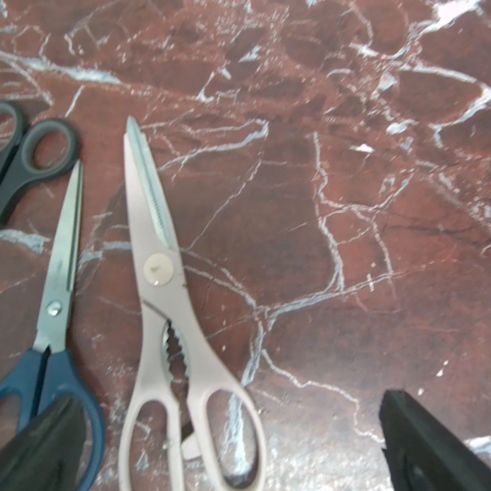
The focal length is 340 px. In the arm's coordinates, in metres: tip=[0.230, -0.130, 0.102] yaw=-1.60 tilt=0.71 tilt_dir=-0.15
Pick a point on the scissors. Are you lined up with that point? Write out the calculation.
Scissors: pixel (160, 275)
Spot straight below the gripper: (214, 354)
Error right in the image ≈ -0.030 m
Error up in the image ≈ 0.039 m
Image right, in the arm's axes = (cos(yaw), sin(yaw)) = (cos(-1.60), sin(-1.60)) = (-0.029, -1.000)
Image up, in the arm's axes = (-sin(yaw), cos(yaw)) = (1.000, -0.029)
Move = error right × image right + error up × image up = -0.030 × (-0.029, -1.000) + 0.039 × (1.000, -0.029) = (0.040, 0.029) m
Target = tip + move = (0.230, -0.130) + (0.040, 0.029) = (0.270, -0.101) m
Distance to move = √(0.040² + 0.029²) = 0.049 m
Lined up (within 0.02 m)? 0.049 ≥ 0.02, so no
